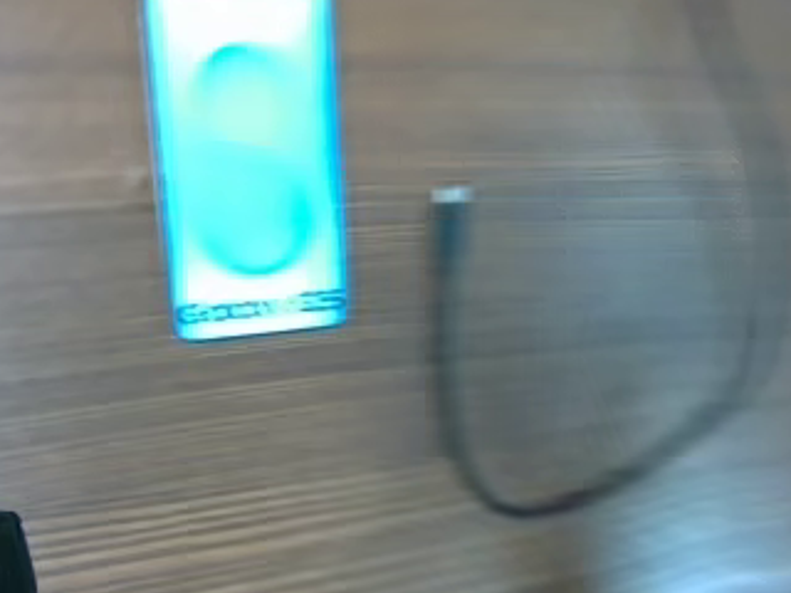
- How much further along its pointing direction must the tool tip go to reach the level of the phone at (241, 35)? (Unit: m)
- The phone at (241, 35) lies ahead of the gripper tips, along the gripper axis, by 0.263 m.
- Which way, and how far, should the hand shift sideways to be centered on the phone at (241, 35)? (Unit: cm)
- To be in line with the phone at (241, 35), the fingertips should slide 7.5 cm to the left.
